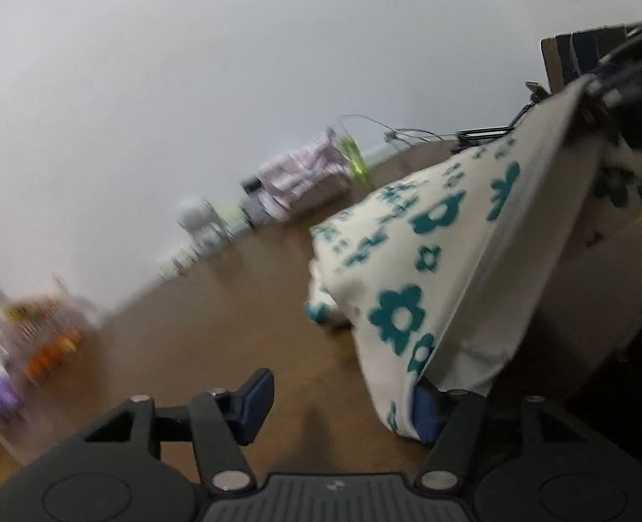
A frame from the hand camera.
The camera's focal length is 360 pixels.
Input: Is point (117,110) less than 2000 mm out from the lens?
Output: Yes.
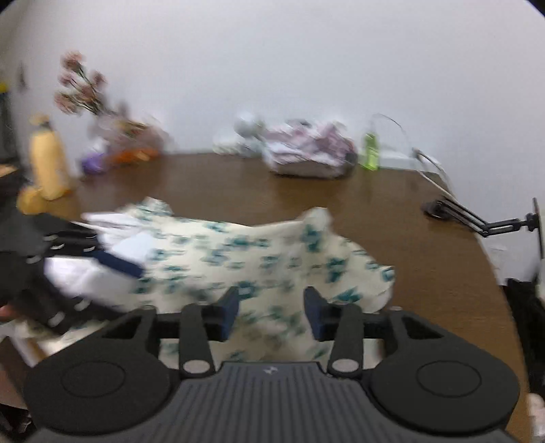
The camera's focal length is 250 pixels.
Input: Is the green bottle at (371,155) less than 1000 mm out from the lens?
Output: Yes.
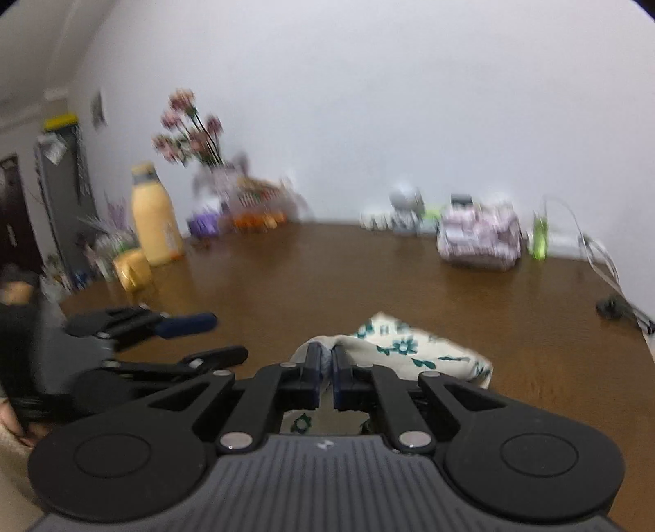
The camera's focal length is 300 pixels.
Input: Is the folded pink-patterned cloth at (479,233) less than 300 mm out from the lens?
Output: No.
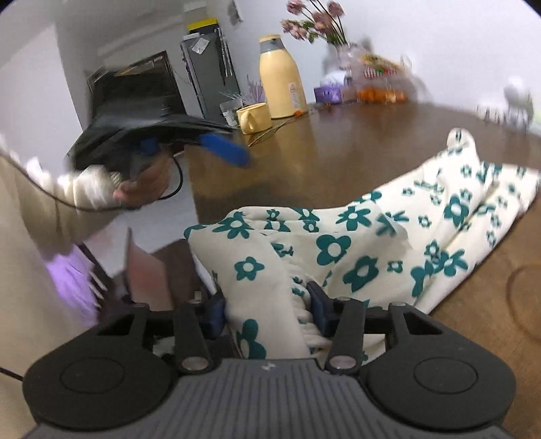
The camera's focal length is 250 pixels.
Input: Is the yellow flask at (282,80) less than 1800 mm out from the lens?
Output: Yes.
